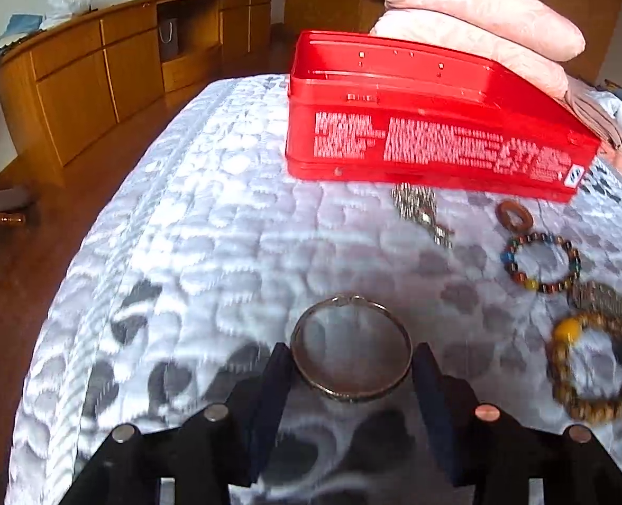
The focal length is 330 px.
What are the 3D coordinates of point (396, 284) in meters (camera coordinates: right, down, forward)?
(0.042, 0.015, 0.155)

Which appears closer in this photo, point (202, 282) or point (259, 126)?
point (202, 282)

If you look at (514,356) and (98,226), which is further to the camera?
(98,226)

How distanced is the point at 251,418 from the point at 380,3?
399.7 centimetres

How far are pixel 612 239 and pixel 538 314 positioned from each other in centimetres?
15.4

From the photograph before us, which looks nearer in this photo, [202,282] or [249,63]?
[202,282]

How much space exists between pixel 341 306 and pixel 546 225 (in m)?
0.18

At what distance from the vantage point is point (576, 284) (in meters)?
0.15

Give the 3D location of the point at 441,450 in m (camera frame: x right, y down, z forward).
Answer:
(0.033, 0.052, 0.069)

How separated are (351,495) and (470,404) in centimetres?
5.5

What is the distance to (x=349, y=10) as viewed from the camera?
2.97 meters

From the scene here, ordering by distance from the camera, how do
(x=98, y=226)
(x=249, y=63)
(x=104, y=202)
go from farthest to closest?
(x=249, y=63)
(x=104, y=202)
(x=98, y=226)

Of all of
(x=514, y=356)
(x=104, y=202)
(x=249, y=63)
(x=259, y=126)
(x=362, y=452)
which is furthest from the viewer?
(x=249, y=63)

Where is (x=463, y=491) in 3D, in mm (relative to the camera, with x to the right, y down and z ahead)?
(54, 88, 86)

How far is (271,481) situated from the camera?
0.09 m

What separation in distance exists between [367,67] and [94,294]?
0.37m

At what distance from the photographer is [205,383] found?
11.9 centimetres

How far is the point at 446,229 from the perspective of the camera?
0.607ft

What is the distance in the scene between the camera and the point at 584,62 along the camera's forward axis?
200.4 centimetres

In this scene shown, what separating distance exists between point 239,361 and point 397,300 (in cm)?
7.7

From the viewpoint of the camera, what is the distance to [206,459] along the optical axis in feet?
0.19

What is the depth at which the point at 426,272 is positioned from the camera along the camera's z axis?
16.2cm

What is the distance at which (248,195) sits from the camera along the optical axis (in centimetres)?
20.1
